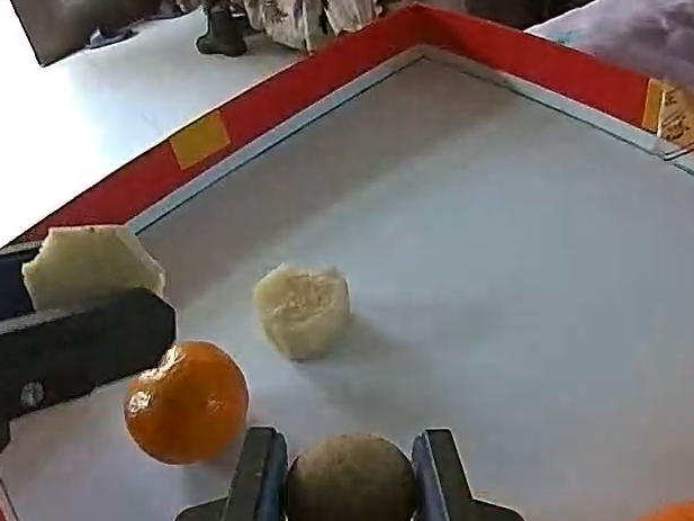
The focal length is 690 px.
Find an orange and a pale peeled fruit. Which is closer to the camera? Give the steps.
Orange: at (190, 403), depth ≈ 17.0 cm
Pale peeled fruit: at (303, 306), depth ≈ 19.8 cm
Comparison: 17.0 < 19.8
Closer to the camera: orange
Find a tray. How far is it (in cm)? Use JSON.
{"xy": [628, 322], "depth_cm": 19.3}
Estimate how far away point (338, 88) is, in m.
0.303
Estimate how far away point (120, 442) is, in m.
0.194
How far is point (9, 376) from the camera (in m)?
0.113
